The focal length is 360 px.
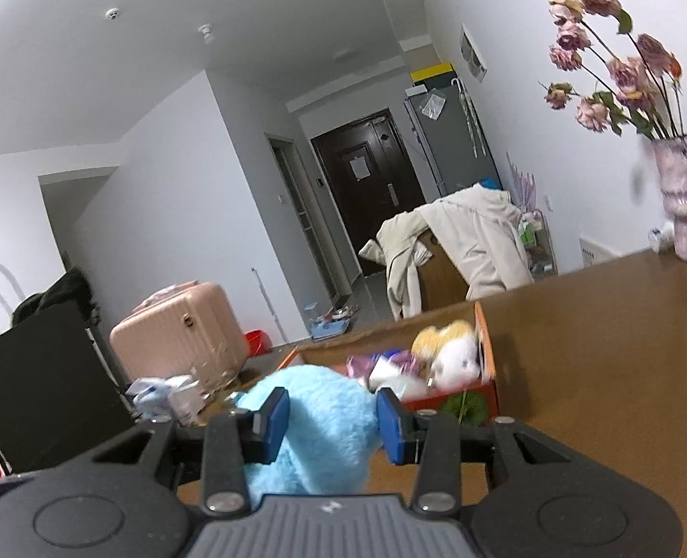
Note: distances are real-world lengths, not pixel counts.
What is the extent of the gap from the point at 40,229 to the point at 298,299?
2348mm

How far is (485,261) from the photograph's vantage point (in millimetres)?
1135

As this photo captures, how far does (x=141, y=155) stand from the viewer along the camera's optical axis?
2.965 meters

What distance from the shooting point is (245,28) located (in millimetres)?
2261

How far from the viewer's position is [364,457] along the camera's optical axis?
0.402 ft

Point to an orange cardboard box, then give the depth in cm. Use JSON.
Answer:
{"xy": [489, 350], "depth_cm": 37.2}

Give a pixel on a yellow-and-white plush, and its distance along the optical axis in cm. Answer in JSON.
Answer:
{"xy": [453, 354], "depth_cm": 44.6}

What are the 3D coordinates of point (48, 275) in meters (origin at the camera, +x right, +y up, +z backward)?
(-2.290, 0.094, -2.105)

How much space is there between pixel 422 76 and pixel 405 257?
2384 mm

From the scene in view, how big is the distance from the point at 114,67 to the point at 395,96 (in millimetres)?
3433

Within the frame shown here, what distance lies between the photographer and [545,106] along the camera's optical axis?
3.966 feet

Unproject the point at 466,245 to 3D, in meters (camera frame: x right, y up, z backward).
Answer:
(0.417, 0.117, -1.172)

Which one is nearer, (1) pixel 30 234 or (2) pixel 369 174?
(1) pixel 30 234

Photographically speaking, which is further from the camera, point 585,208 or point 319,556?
point 585,208

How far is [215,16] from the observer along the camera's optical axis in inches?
76.16

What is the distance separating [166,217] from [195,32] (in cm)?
172.7

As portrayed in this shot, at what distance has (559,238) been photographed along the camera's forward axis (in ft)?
5.545

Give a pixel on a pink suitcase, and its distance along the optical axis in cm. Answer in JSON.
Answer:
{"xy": [178, 334], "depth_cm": 71.9}

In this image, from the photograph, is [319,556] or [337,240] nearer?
[319,556]

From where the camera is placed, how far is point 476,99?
241.4 centimetres
